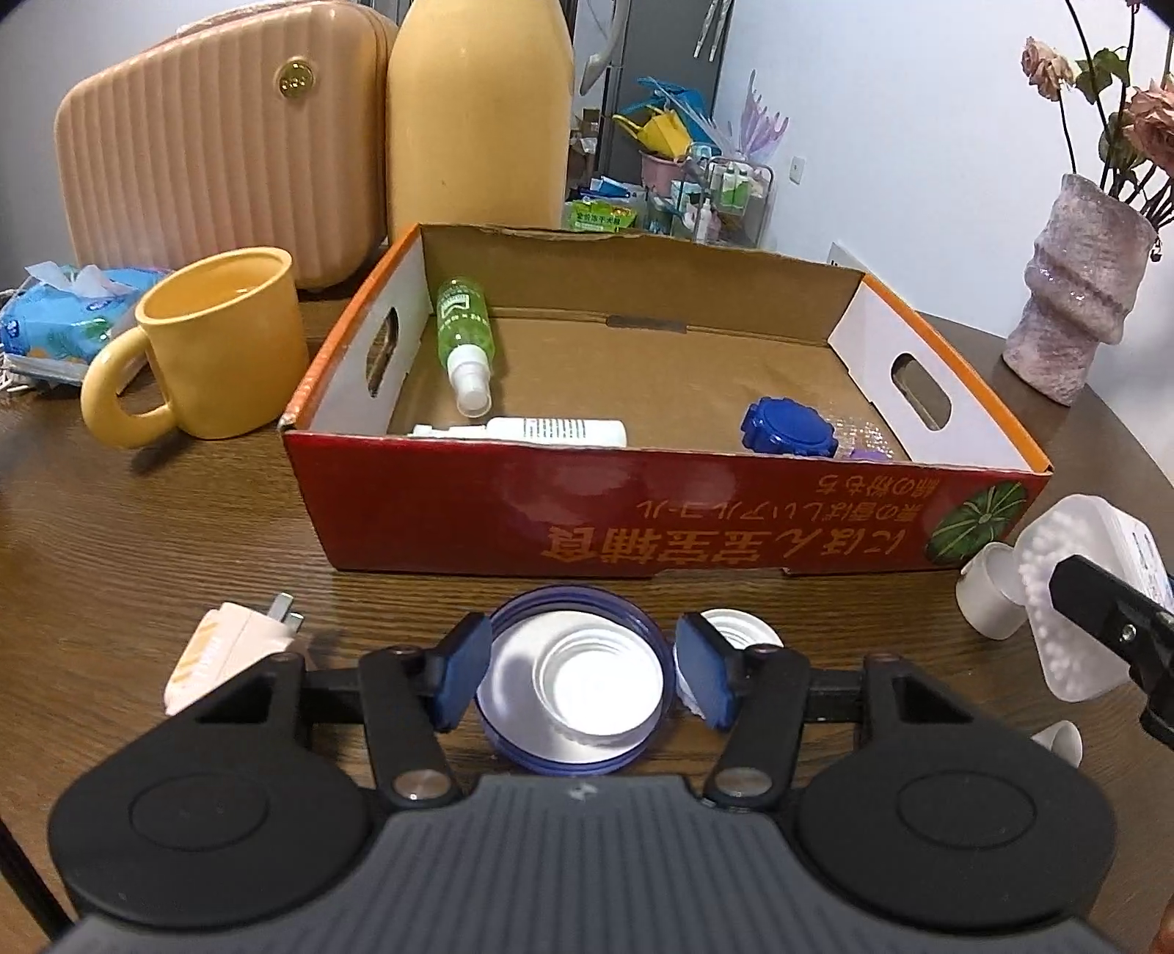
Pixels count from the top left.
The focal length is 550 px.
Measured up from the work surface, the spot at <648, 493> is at 53 millimeters.
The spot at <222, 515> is 0 millimeters above the work surface.
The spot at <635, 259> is 52 millimeters above the work surface.
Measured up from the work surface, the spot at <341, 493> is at 48 millimeters.
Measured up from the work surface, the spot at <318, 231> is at 60 millimeters.
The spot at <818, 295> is 45 millimeters above the work surface.
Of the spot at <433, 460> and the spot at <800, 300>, the spot at <800, 300> is lower.
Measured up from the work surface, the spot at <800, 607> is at 0 millimeters.
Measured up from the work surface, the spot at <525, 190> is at 84 millimeters.
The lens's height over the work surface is 175 millimeters.
